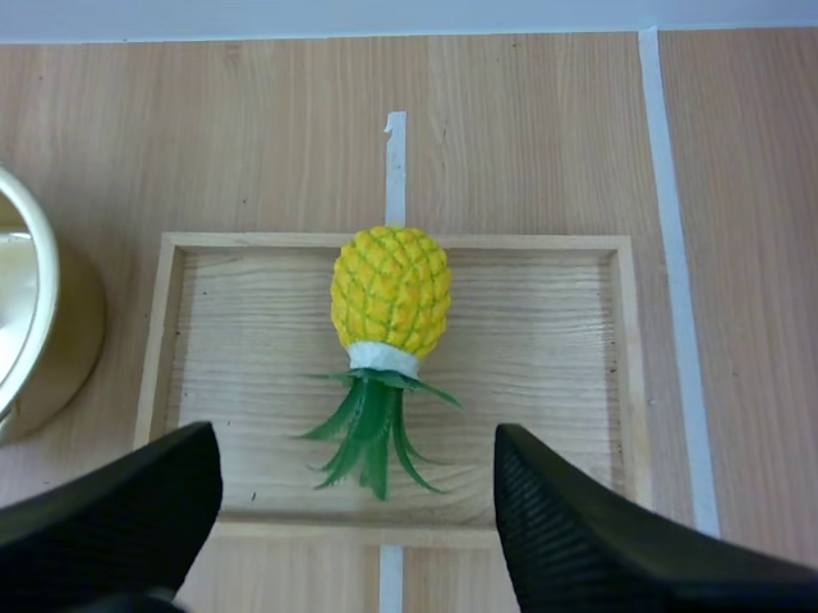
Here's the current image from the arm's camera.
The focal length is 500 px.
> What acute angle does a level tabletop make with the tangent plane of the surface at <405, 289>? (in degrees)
20
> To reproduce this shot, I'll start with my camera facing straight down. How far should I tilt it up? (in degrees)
13
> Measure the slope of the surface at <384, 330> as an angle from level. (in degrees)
23
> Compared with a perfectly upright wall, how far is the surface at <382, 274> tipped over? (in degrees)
85
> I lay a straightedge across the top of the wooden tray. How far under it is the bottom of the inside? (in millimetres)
15
